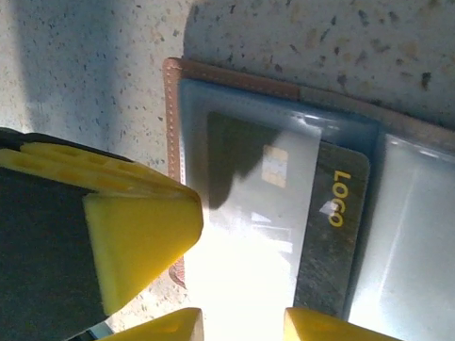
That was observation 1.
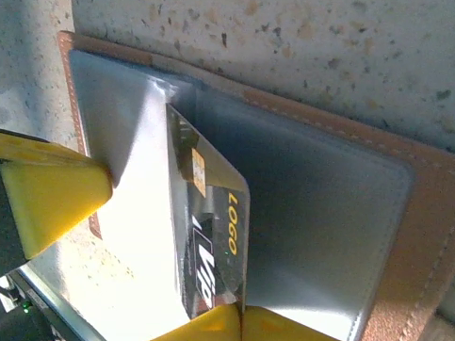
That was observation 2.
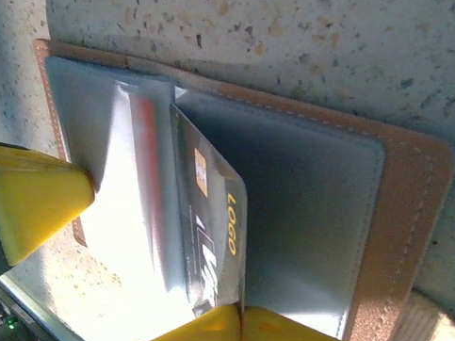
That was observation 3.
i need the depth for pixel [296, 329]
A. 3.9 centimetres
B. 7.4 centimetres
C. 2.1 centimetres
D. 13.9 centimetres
B
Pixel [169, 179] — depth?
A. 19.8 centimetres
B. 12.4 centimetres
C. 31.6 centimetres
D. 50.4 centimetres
B
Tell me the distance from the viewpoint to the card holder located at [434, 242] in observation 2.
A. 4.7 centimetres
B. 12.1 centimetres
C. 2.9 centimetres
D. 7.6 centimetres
D
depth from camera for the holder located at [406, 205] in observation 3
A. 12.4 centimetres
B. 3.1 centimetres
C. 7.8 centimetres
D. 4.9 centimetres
C
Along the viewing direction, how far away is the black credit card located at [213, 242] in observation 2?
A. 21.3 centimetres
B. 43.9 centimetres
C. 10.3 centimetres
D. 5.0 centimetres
C
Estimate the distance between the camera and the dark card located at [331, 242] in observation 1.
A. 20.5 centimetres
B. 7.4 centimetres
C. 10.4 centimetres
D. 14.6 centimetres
C
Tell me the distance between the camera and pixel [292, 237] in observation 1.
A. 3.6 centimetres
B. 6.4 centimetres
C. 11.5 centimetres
C
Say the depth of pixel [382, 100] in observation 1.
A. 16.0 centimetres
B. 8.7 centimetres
B
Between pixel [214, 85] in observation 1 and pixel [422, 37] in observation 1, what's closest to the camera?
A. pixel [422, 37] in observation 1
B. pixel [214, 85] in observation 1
A
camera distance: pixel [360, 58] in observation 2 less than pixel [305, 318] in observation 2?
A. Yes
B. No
A
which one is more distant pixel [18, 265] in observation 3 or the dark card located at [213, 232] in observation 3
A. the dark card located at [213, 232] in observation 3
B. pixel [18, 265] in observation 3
B
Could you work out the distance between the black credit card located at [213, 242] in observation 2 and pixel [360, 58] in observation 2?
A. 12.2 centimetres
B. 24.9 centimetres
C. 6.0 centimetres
C
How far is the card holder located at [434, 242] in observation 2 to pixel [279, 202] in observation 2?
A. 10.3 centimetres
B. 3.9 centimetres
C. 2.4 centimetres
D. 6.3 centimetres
B
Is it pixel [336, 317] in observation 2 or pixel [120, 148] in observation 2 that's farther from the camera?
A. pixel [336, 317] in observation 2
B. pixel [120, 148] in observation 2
B
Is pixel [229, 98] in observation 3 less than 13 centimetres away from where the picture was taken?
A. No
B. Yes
B
